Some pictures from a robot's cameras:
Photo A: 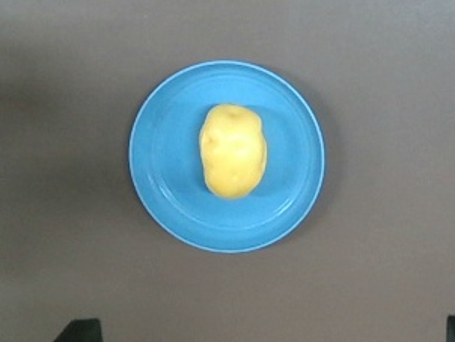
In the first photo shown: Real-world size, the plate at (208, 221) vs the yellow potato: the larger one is the plate.
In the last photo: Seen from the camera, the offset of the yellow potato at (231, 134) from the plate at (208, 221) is 32 mm to the right, 94 mm up and 61 mm back.
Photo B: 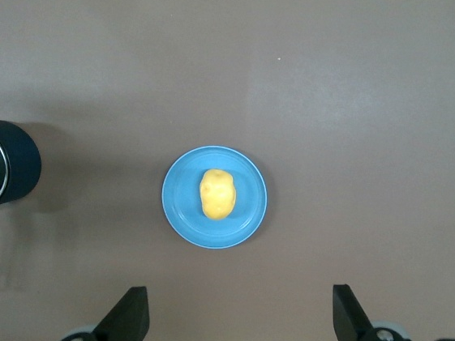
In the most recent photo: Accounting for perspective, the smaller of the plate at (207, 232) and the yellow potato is the yellow potato.
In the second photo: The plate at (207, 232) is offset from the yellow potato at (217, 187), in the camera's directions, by 26 mm to the left, 91 mm down and 61 mm forward.
